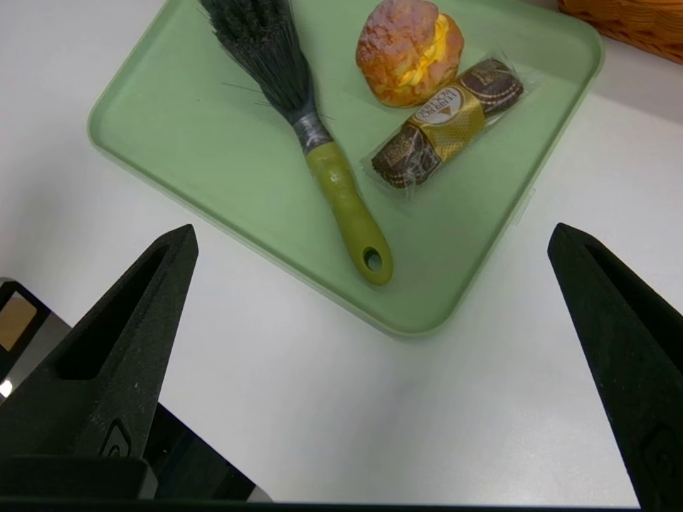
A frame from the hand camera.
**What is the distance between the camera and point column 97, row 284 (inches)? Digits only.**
15.6

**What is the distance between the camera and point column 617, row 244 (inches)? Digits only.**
12.1

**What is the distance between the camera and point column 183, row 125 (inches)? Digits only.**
16.3

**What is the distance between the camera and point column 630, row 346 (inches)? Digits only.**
3.3

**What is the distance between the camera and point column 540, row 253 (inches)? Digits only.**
12.5

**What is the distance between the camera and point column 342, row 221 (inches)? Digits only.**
12.9

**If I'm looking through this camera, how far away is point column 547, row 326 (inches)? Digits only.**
12.0

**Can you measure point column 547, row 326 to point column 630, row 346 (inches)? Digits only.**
9.3

